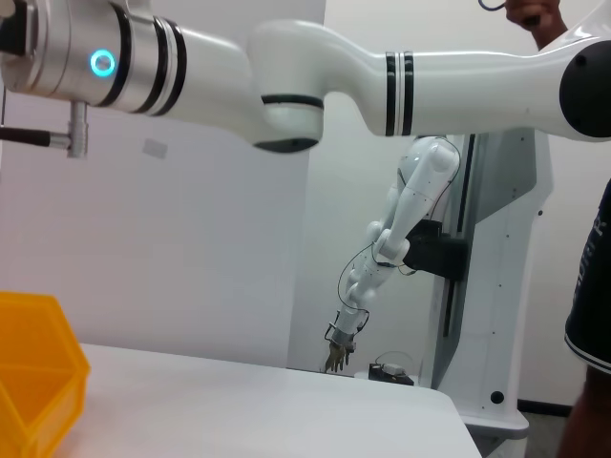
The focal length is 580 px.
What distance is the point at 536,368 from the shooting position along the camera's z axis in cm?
271.7

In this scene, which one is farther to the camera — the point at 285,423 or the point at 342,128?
the point at 342,128

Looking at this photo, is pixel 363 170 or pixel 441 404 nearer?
pixel 441 404

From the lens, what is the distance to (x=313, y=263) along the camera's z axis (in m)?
2.571

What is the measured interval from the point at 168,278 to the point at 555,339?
2385 millimetres

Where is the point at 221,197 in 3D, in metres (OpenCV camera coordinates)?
(-0.101, -0.046, 0.763)

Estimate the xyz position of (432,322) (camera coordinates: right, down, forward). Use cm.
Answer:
(45.3, 31.0, 197.5)

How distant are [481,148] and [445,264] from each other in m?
0.390

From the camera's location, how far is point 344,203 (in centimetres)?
255.2

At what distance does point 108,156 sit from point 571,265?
2403 mm

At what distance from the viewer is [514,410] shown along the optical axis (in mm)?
1939

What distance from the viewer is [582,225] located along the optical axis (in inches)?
103.26

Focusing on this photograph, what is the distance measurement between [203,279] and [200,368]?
12.6cm

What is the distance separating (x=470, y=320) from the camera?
1.900 m

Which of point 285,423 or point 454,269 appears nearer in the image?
point 285,423

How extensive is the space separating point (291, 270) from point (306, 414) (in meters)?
0.223

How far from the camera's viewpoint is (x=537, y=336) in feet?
8.825

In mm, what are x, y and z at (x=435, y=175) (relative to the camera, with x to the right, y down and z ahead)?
(409, -170, 1744)

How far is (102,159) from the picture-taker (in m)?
0.760

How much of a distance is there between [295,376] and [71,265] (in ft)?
1.085

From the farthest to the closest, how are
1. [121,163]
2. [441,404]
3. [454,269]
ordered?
[454,269]
[121,163]
[441,404]

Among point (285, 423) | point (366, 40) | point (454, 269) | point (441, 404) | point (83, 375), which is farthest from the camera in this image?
point (366, 40)

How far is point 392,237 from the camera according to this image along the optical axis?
1.808 metres
